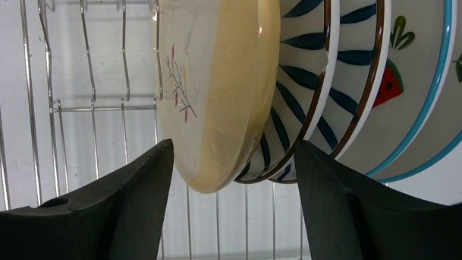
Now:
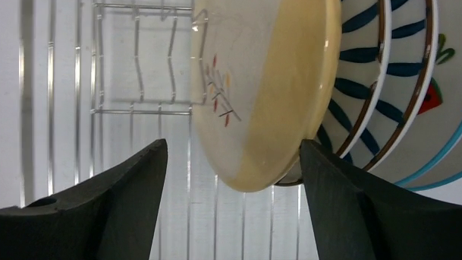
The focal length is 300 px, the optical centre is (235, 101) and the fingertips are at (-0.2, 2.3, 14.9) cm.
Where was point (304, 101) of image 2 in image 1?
[247, 95]
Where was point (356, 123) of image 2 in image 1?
[308, 115]
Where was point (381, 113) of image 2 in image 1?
[336, 103]
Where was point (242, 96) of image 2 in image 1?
[197, 90]
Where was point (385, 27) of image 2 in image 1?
[331, 12]
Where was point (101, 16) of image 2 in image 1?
[50, 7]
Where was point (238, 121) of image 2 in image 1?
[195, 117]
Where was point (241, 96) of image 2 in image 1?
[197, 90]
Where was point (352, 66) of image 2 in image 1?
[302, 53]
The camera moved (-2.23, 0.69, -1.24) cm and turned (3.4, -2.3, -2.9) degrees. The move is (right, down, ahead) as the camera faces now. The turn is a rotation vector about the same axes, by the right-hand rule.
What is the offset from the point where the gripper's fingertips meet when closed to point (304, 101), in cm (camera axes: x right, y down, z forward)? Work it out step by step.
Same point in image 1: (247, 95)
Lens distortion: small
Without the rotation = (247, 95) rotated by (-3.4, 2.3, 2.9) degrees = (259, 114)
Disparity in x = 259 - 304 = -45 px
Pixels from centre = 259 - 235 = 24 px
Depth = (focal length * move right - pixels from centre * move ahead) / disparity = (300 * (-2.23) - 24 * (-1.24)) / (-45) = (-669 - (-29.76)) / (-45) = -639.24 / (-45) = 14.2 cm
Right of the camera = (x - centre x) * depth / focal length = (304 - 235) * 14.2 / 300 = 3.3 cm
Down from the camera = (y - centre y) * depth / focal length = (101 - 101) * 14.2 / 300 = 0.0 cm
Offset = (right, down, depth) - fingertips = (3.3, 0.0, 14.2) - (-0.2, 2.3, 14.9) = (3.5, -2.3, -0.7) cm
Between the fingers? no
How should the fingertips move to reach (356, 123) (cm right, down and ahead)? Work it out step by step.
Same point in image 1: (308, 115)
Lens distortion: small
Without the rotation = (308, 115) rotated by (-3.4, 2.3, 2.9) degrees = (320, 137)
Disparity in x = 320 - 356 = -36 px
Pixels from centre = 320 - 235 = 85 px
Depth = (focal length * move right - pixels from centre * move ahead) / disparity = (300 * (-2.23) - 85 * (-1.24)) / (-36) = (-669 - (-105.4)) / (-36) = -563.6 / (-36) = 15.7 cm
Right of the camera = (x - centre x) * depth / focal length = (356 - 235) * 15.7 / 300 = 6.3 cm
Down from the camera = (y - centre y) * depth / focal length = (123 - 101) * 15.7 / 300 = 1.2 cm
Offset = (right, down, depth) - fingertips = (6.3, 1.2, 15.7) - (-0.2, 2.3, 14.9) = (6.5, -1.1, 0.8) cm
Between the fingers? no
